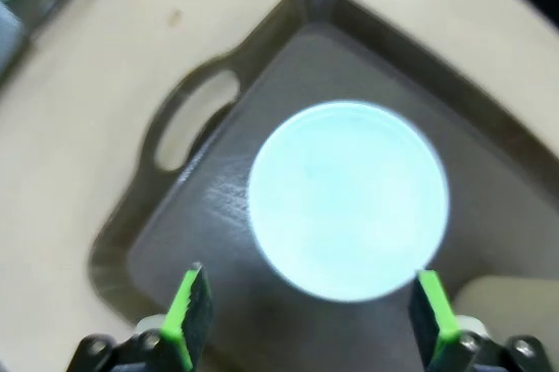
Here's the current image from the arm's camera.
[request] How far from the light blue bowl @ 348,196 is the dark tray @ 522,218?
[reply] roughly 6.6in
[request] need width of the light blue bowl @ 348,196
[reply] roughly 4.5in
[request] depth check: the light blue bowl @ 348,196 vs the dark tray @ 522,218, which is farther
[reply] the dark tray
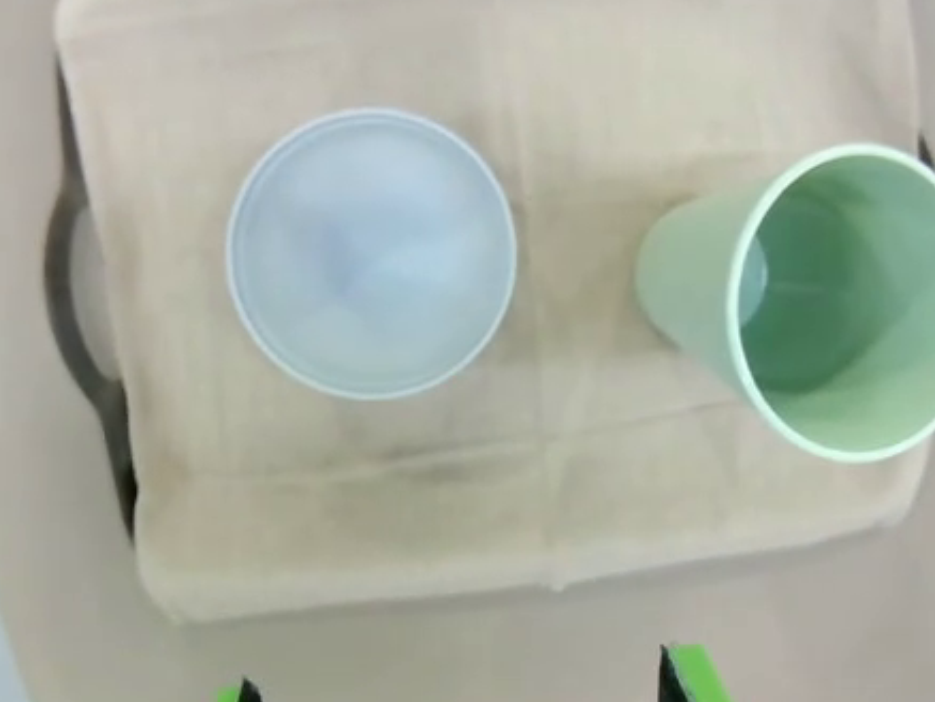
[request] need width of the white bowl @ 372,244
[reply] roughly 4.9in
